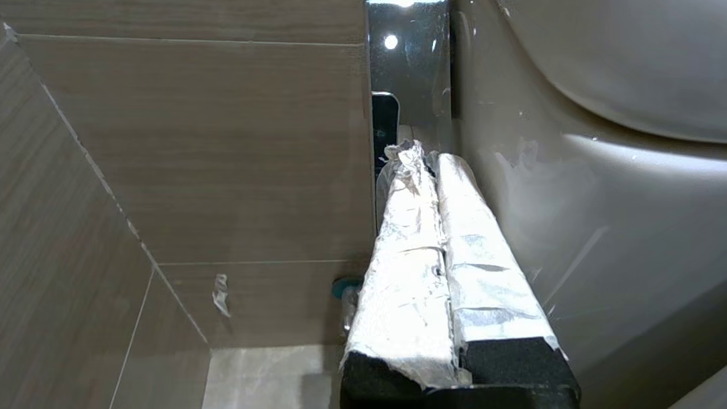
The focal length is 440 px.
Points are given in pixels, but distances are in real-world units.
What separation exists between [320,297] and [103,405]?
0.290 m

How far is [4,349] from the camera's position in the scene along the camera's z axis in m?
0.377

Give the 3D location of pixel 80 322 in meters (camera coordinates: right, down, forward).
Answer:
(-0.305, 0.128, 0.490)

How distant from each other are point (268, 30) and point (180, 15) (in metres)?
0.060

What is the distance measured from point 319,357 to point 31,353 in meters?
0.465

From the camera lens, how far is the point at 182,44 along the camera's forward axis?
12.92 inches

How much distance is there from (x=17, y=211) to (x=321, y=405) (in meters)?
0.537

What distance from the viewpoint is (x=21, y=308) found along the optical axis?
39.7 cm

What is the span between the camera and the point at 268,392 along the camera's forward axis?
29.45 inches

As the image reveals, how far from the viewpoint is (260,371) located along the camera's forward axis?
767 millimetres

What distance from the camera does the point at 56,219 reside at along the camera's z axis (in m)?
0.447

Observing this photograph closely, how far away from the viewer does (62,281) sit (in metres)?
0.458

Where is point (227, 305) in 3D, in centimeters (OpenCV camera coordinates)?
(-19.5, 14.7, 64.6)

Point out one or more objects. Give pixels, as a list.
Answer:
- chrome plate (407, 50)

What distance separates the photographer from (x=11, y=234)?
388mm
